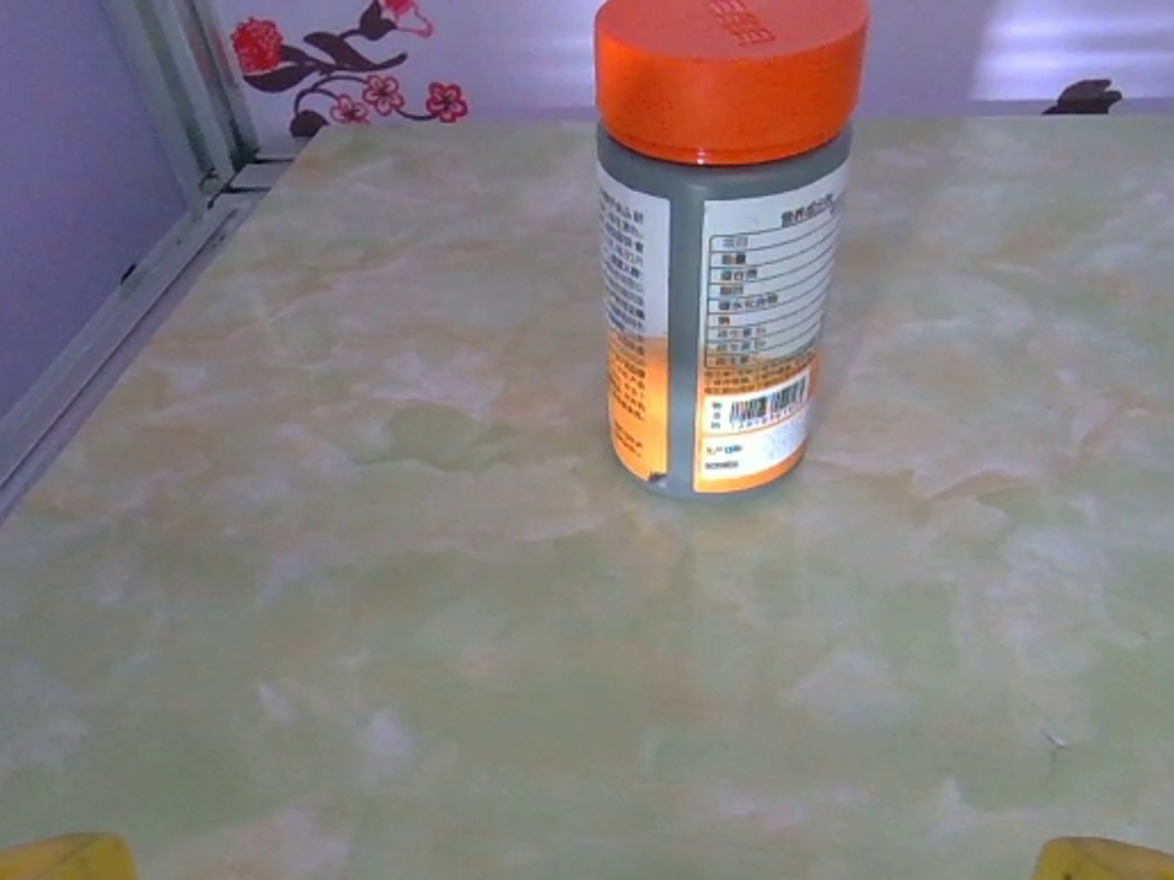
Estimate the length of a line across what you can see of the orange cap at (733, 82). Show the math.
Real span ≈ 4.8 cm
Endpoints: (598, 82), (858, 82)
Apparent span = 858 − 598 = 260 px
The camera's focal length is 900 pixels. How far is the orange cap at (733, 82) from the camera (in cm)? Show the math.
Distance = focal length × real span / apparent span = 900 × 4.8 / 260 = 16.6 cm
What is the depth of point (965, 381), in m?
0.255
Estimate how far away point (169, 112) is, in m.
0.416
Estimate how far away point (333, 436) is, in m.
0.263
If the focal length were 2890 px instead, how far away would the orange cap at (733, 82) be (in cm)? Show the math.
Distance = focal length × real span / apparent span = 2890 × 4.8 / 260 = 53.4 cm
